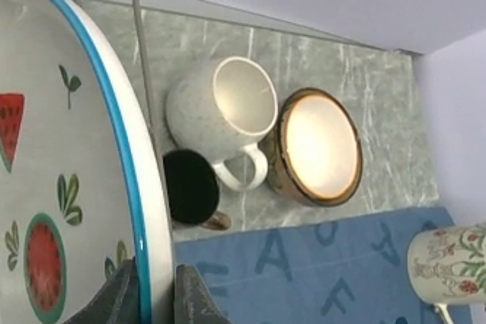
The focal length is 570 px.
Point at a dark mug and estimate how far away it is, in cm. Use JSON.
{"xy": [194, 195], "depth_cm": 49.6}
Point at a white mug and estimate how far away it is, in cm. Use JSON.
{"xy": [217, 109], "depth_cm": 50.5}
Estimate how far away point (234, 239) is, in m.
0.60
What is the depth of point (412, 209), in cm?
79.1
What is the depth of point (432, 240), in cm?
74.8
